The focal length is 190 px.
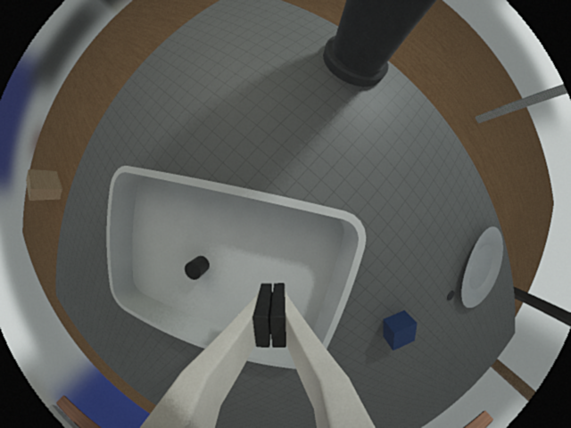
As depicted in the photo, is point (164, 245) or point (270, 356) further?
point (164, 245)

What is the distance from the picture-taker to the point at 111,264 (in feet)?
0.551

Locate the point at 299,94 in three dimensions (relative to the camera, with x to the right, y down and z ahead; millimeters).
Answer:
(17, -144, 199)

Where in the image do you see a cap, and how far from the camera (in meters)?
(196, 267), 0.185 meters

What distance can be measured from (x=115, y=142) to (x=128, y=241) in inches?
6.32

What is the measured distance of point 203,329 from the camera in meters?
0.199

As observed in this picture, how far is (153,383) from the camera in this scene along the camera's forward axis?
24.3 cm

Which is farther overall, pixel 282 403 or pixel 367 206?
pixel 282 403

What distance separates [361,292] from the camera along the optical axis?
217mm

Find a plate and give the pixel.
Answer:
[483,267]

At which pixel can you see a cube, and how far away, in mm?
[399,330], 186 mm

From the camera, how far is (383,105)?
19.9cm

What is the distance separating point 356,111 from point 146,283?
1.219 ft

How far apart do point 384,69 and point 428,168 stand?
145mm

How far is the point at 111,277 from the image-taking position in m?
0.169

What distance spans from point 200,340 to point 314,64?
375mm

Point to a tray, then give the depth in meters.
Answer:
[234,253], 0.211 meters

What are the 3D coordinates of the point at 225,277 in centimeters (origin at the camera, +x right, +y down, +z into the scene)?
(-7.2, 7.7, 21.4)

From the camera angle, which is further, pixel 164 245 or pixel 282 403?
pixel 282 403

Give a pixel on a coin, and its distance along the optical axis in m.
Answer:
(451, 295), 0.217 m

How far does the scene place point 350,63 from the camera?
0.168 metres

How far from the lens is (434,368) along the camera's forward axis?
235 millimetres
